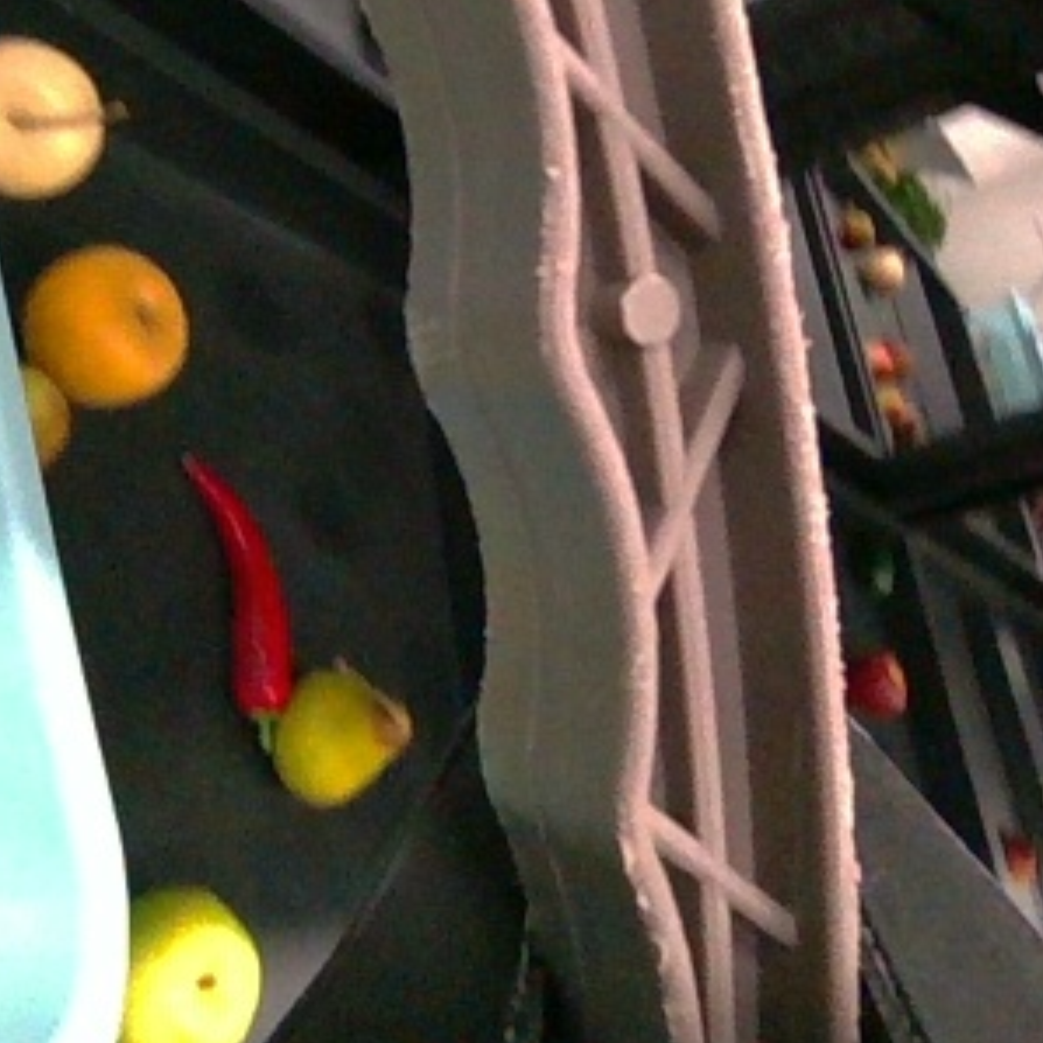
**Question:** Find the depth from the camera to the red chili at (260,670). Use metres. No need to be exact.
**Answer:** Around 0.76 m.

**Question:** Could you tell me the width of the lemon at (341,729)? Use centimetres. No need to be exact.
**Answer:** 6 cm

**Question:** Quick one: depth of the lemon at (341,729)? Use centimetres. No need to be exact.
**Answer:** Roughly 77 cm from the viewpoint.

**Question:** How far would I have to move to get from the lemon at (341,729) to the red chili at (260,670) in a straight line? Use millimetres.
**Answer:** Around 55 mm, point to point.

